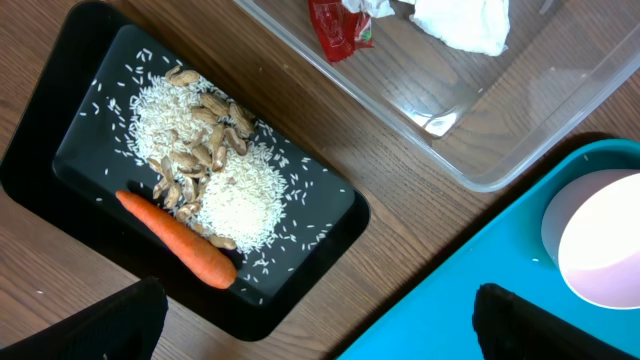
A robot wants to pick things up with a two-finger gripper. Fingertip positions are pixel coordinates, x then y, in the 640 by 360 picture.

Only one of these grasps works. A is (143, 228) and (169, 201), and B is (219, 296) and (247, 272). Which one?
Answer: A

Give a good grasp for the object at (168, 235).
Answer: [[167, 252], [192, 216]]

